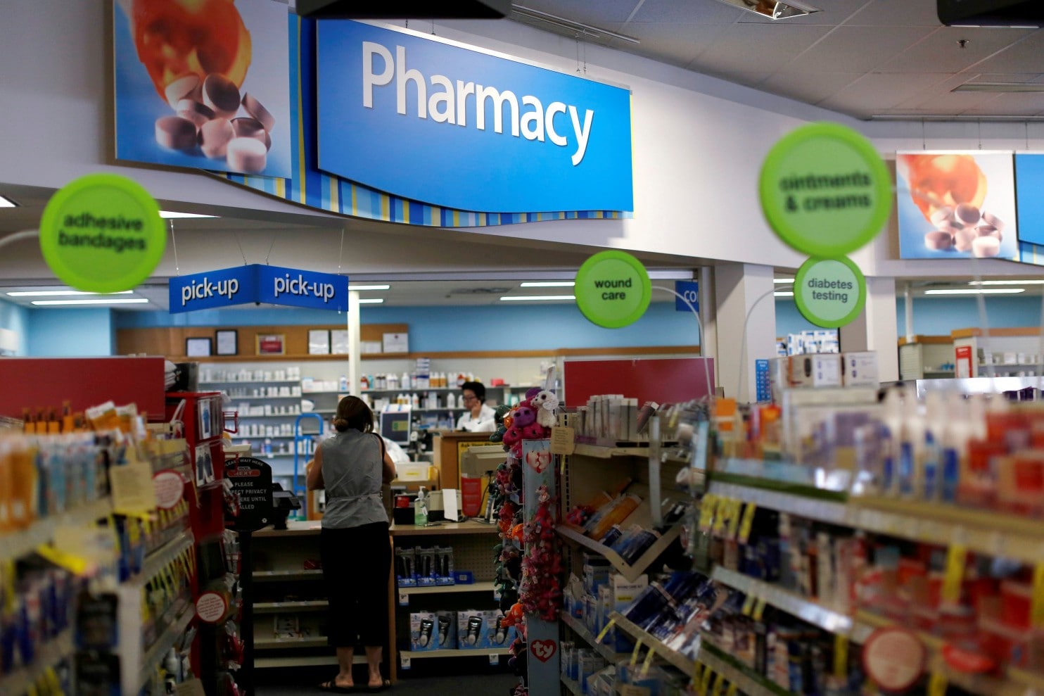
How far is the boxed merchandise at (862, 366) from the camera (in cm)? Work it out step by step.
Edges: (842, 368), (878, 368)
Physical size ≈ 12.1 cm
Apparent size = 878 - 842 = 36 px
Focal length ≈ 940 px
Depth = focal length · physical size / apparent size = 940 · 12.1 / 36 = 315.9 cm
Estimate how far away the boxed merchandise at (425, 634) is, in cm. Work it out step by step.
Edges: (423, 611), (423, 650)
Physical size ≈ 26.9 cm
Apparent size = 650 - 611 = 39 px
Depth = focal length · physical size / apparent size = 940 · 26.9 / 39 = 648.4 cm
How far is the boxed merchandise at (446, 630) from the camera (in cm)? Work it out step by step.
Edges: (447, 611), (448, 649)
Physical size ≈ 26.6 cm
Apparent size = √((448 - 447)² + (649 - 611)²) = 38 px
Depth = focal length · physical size / apparent size = 940 · 26.6 / 38 = 658.0 cm
